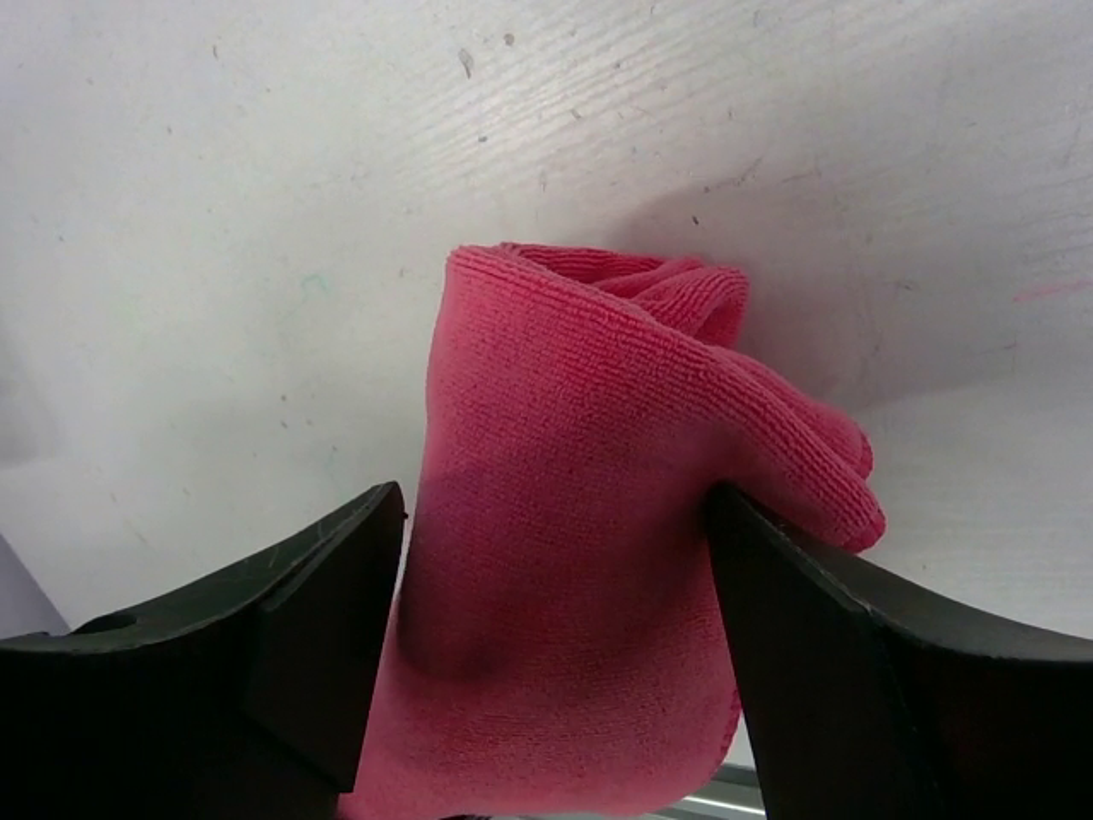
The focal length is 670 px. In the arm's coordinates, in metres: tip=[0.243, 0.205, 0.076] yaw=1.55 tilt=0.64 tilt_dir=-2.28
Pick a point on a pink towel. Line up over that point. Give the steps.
Pink towel: at (555, 675)
Spot straight below the gripper: (553, 501)
Error right in the image ≈ 0.014 m
Error up in the image ≈ -0.025 m
Image right, in the arm's axes = (cos(yaw), sin(yaw)) = (cos(1.55), sin(1.55)) = (0.021, 1.000)
Image up, in the arm's axes = (-sin(yaw), cos(yaw)) = (-1.000, 0.021)
Move = error right × image right + error up × image up = 0.014 × (0.021, 1.000) + (-0.025) × (-1.000, 0.021) = (0.025, 0.013) m
Goal = tip + move = (0.243, 0.205) + (0.025, 0.013) = (0.268, 0.218) m
Distance to move = √(0.025² + 0.013²) = 0.028 m
Already lined up (within 0.02 m)? 0.028 ≥ 0.02, so no
